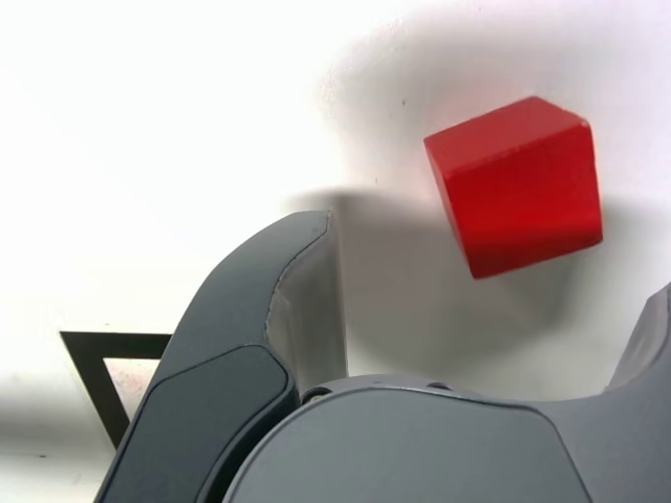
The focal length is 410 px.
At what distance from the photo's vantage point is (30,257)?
0.19 metres

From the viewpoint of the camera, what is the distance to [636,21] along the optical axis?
12.9 centimetres

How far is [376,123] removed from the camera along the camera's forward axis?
15.0 cm

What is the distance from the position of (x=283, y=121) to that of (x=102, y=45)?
0.07 metres

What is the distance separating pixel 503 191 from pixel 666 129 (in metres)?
0.08

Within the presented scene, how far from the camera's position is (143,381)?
8.96 inches

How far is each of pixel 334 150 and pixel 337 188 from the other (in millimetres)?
15

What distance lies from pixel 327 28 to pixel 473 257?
0.09m

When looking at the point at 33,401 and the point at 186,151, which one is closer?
the point at 186,151

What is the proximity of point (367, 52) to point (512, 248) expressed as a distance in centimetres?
8.1

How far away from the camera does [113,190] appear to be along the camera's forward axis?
0.17 metres

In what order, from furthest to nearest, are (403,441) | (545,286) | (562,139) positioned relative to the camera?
(545,286)
(562,139)
(403,441)

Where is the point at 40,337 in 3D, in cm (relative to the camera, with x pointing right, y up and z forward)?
(-15.4, -4.5, 21.4)

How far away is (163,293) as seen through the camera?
195 millimetres

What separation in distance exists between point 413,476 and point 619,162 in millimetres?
154

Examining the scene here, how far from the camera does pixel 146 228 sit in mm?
177

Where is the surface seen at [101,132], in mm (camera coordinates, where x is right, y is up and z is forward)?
(-89, 46, 157)

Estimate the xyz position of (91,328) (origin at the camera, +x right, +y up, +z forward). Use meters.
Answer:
(-0.124, -0.039, 0.209)

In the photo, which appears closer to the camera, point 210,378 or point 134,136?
point 210,378

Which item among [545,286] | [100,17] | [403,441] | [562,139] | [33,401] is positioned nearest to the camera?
[403,441]

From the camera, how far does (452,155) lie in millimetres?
127

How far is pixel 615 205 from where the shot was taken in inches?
6.32

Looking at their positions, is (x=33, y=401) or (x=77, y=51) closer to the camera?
(x=77, y=51)
